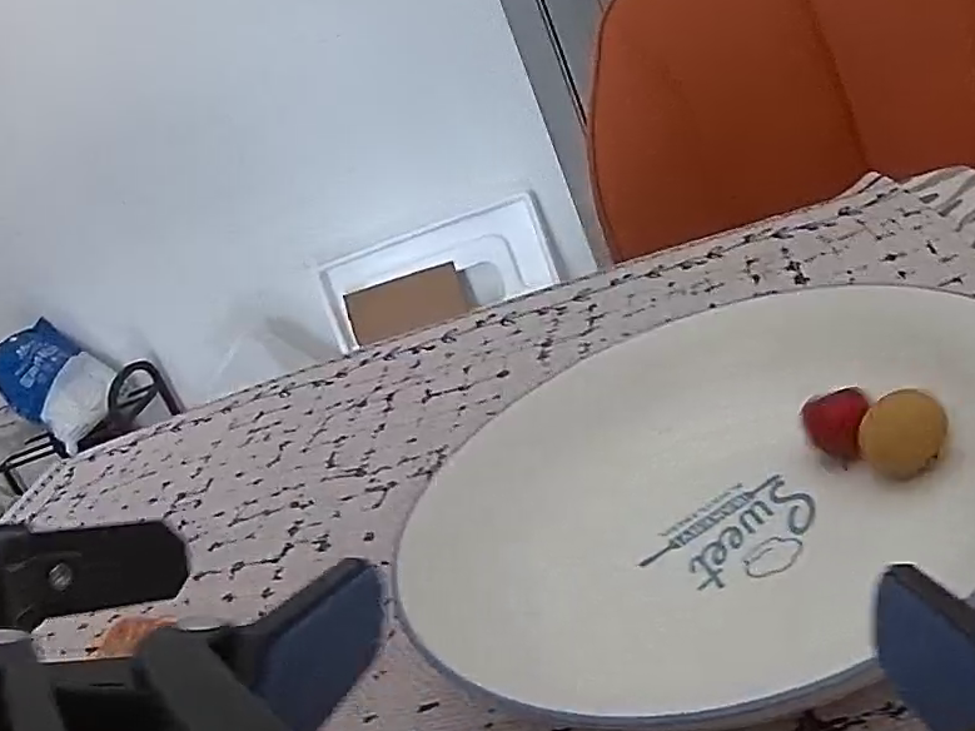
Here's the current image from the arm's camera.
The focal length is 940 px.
Query: Were the photo reflected across its horizontal midline, where would the white plate at (642,550) end up, left or right?
Result: Right
Query: The white plate at (642,550) should sit in the middle of the final image. Adding canvas is not allowed, only trimming: which side, left or right?
Result: Left
Query: To push the yellow fruit at (906,424) off the nearer of the photo's left and right edges, which side of it do I poke, left or right?
Result: Left
